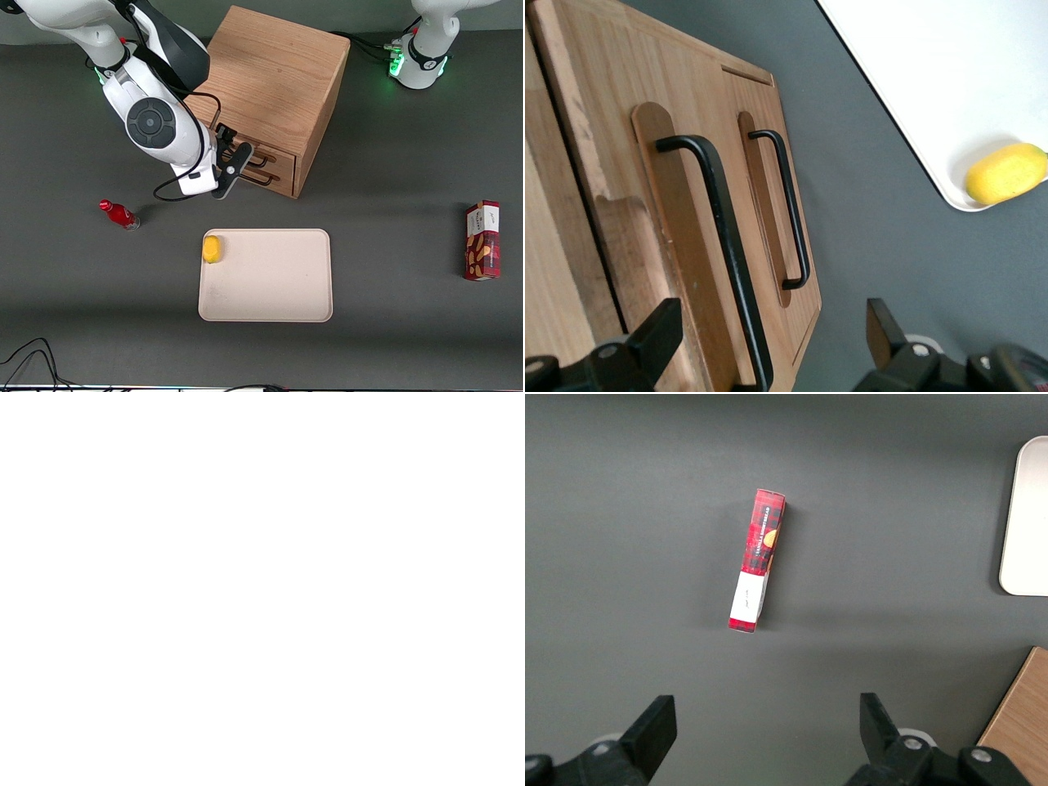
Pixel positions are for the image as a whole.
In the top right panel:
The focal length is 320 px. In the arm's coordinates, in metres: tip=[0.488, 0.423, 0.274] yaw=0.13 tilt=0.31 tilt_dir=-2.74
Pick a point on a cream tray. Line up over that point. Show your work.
Cream tray: pixel (933, 65)
Where the gripper would land: (848, 191)
Offset right in the picture ≈ 0.096 m
Offset up in the picture ≈ 0.154 m
Picture right, in the arm's axes = (cos(yaw), sin(yaw)) = (cos(0.13), sin(0.13)) = (0.992, 0.130)
Picture up, in the arm's axes = (-sin(yaw), cos(yaw)) = (-0.130, 0.992)
Move = offset right · picture right + offset up · picture up = 0.096 · (0.992, 0.130) + 0.154 · (-0.130, 0.992) = (0.075, 0.165) m
New position = tip + move = (0.488, 0.423) + (0.075, 0.165) = (0.563, 0.588) m
Distance to move = √(0.075² + 0.165²) = 0.181 m
Lined up before moving (within 0.02 m)? 0.181 ≥ 0.02, so no
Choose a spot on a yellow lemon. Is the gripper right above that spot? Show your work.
Yellow lemon: pixel (1005, 173)
Where the gripper would land: (848, 191)
Offset right in the picture ≈ 0.169 m
Offset up in the picture ≈ 0.035 m
Picture right, in the arm's axes = (cos(yaw), sin(yaw)) = (cos(0.13), sin(0.13)) = (0.992, 0.130)
Picture up, in the arm's axes = (-sin(yaw), cos(yaw)) = (-0.130, 0.992)
Move = offset right · picture right + offset up · picture up = 0.169 · (0.992, 0.130) + 0.035 · (-0.130, 0.992) = (0.163, 0.057) m
New position = tip + move = (0.488, 0.423) + (0.163, 0.057) = (0.651, 0.480) m
Distance to move = √(0.163² + 0.057²) = 0.173 m
Lined up (within 0.02 m)? 0.173 ≥ 0.02, so no
